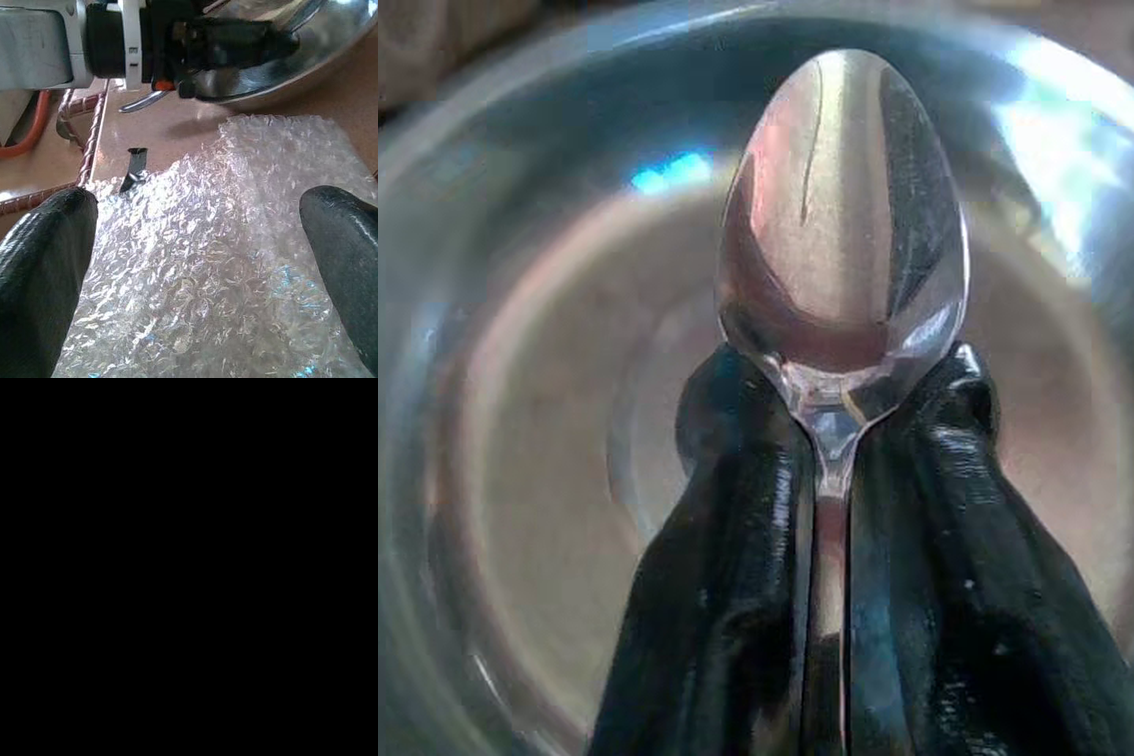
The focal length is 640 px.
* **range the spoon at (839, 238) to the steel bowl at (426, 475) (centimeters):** 9
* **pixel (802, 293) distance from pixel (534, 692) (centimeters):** 8
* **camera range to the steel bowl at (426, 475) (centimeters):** 13
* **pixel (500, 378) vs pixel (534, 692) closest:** pixel (534, 692)
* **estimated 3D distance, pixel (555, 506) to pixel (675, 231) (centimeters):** 7
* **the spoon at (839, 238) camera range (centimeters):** 10
